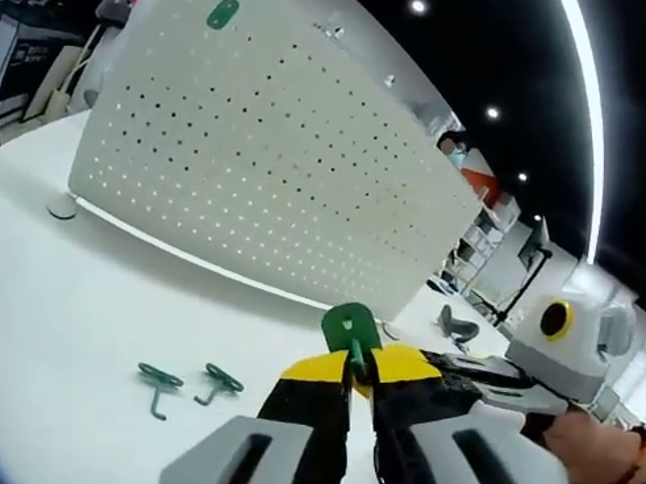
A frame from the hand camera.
Input: Are the camera and the pegboard plate seen at <270, 163> more than 190mm apart? Write 1 for yes and 0 for no.
Output: 1
Input: How much farther from the viewer is point <404, 171> than point <246, 125>? Answer in millimetres.
Output: 117mm.
Input: Which is further into the scene, point <488, 197> or point <345, 241>?
Output: Point <488, 197>.
